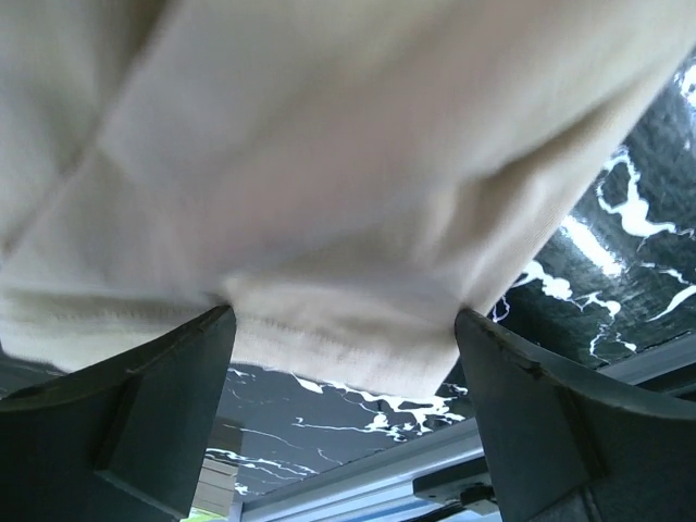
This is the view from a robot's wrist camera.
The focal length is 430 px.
In the real scene, the point at (648,28) and the point at (74,175) are separated by 13.7cm, point to point.
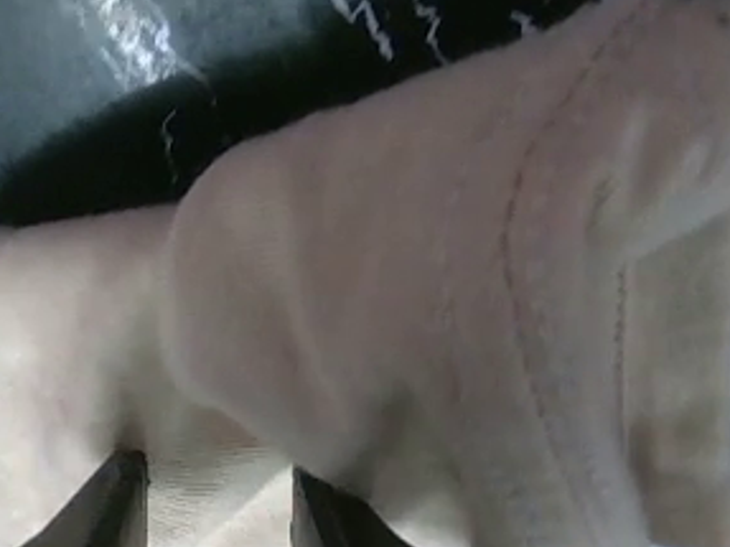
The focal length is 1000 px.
In the real scene, the point at (375,159) and the point at (385,497) are separated by 4.0cm, point to point.
